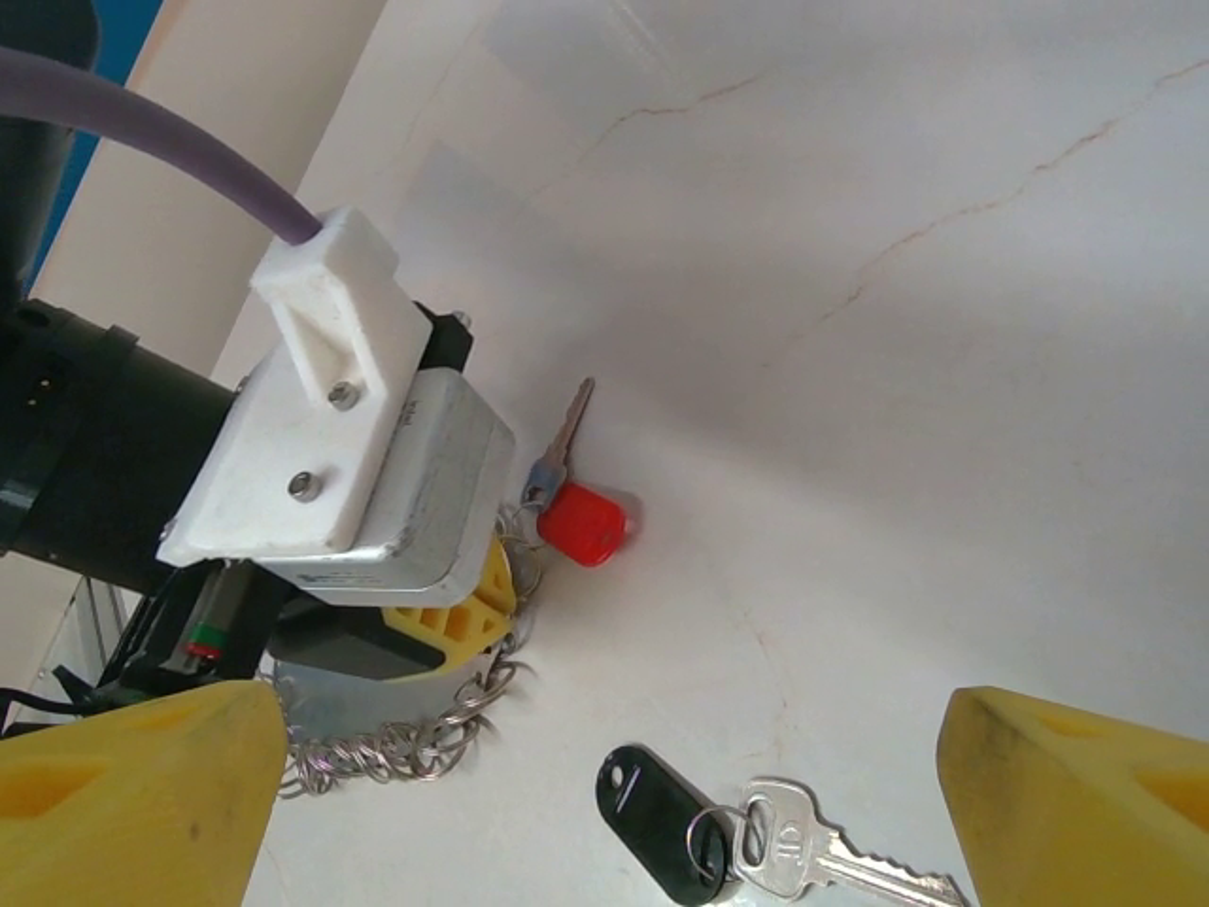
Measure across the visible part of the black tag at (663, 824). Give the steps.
Real span ≈ 2.5 cm
Opposite edges: (632, 852), (700, 792)
Span in the image = √((700 − 632)² + (852 − 792)²) = 91 px
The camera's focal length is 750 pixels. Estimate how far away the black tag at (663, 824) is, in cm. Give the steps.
Depth = focal length × real span / span in the image = 750 × 2.5 / 91 = 20.6 cm
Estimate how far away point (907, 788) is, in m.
0.16
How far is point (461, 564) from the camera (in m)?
0.14
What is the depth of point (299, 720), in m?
0.33
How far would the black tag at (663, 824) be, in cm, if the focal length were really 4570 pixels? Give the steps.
Depth = focal length × real span / span in the image = 4570 × 2.5 / 91 = 125.5 cm
